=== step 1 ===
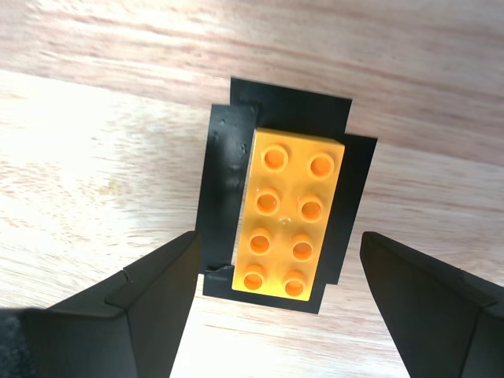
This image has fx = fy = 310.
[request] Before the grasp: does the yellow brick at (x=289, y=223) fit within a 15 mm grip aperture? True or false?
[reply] False.
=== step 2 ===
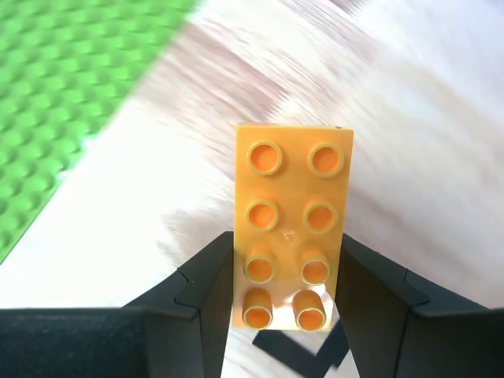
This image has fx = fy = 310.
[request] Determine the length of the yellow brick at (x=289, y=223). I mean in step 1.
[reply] 67 mm.
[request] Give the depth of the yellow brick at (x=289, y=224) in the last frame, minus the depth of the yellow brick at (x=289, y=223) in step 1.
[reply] -26 mm.
